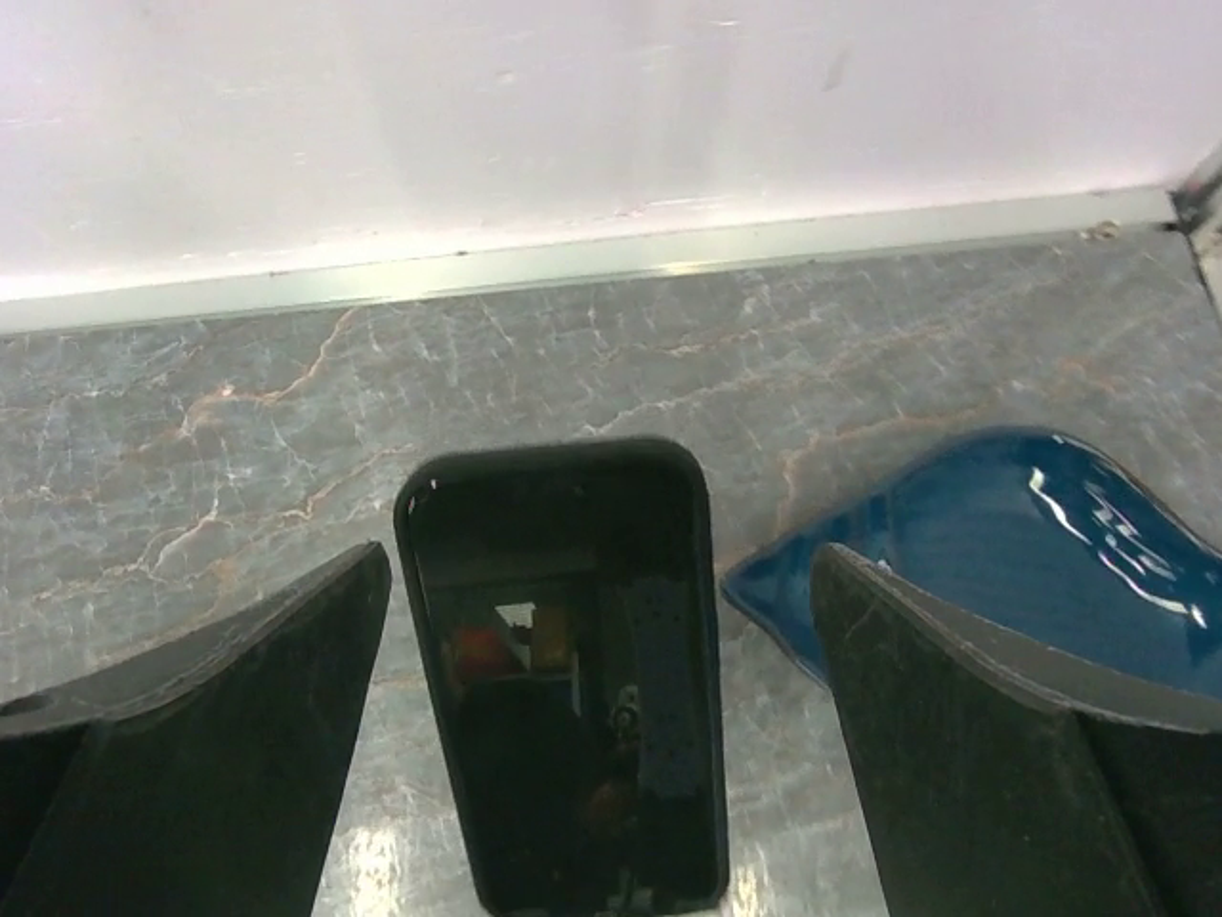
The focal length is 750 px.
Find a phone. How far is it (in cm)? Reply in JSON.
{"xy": [558, 562], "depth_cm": 17.7}
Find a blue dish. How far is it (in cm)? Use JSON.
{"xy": [1020, 526], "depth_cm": 30.2}
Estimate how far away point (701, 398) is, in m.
0.356
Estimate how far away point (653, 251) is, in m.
0.391
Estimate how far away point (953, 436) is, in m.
0.341
